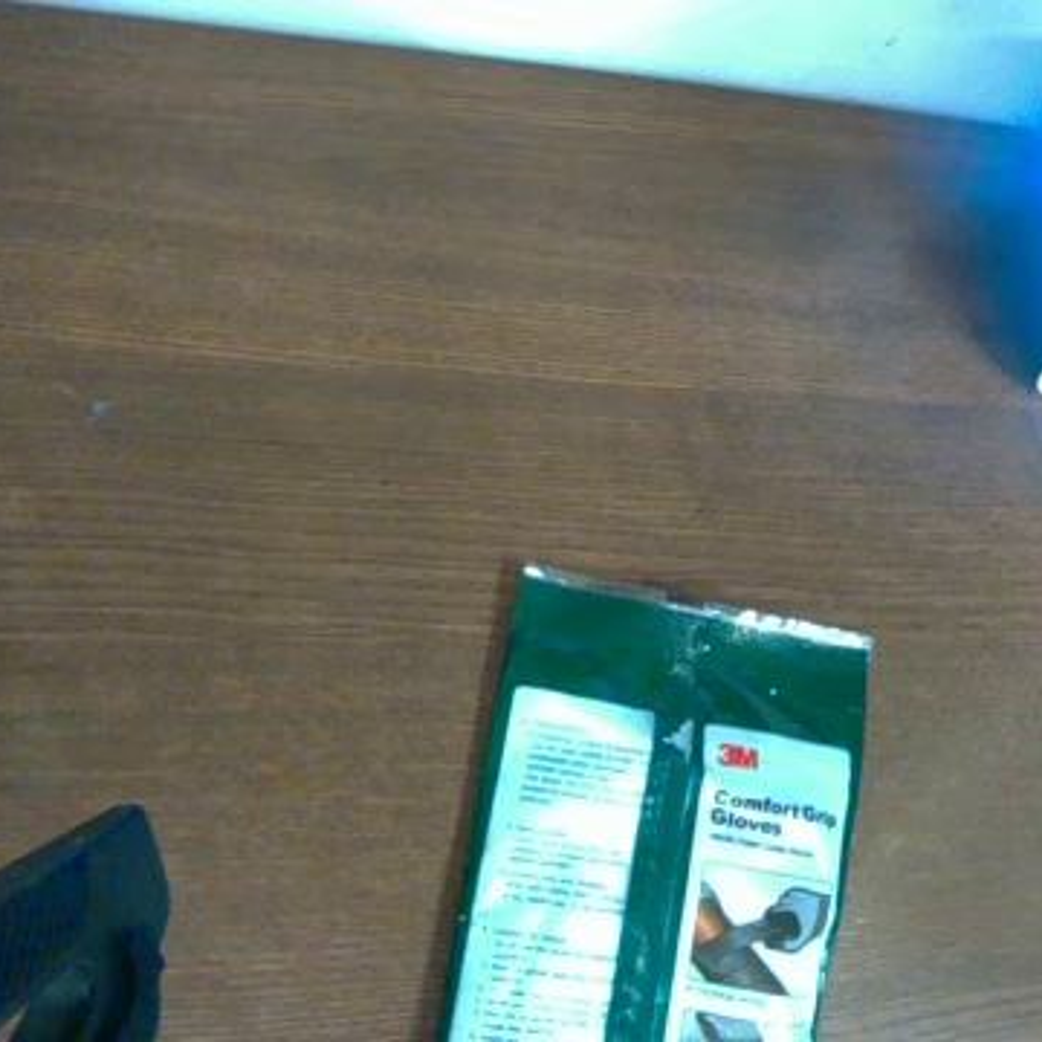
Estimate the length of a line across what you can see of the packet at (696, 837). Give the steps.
Physical span ~ 13.5 cm
Edge pixels: (477, 801), (843, 862)
Apparent span = sqrt((843 - 477)**2 + (862 - 801)**2) = 371 px
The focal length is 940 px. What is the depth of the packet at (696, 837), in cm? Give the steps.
Distance from the camera = focal length * physical span / apparent span = 940 * 13.5 / 371 = 34.2 cm
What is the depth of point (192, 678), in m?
0.32
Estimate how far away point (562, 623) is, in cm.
34.9
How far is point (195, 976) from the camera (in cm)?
29.9
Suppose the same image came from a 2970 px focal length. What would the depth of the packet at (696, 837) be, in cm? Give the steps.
Distance from the camera = focal length * physical span / apparent span = 2970 * 13.5 / 371 = 108.1 cm
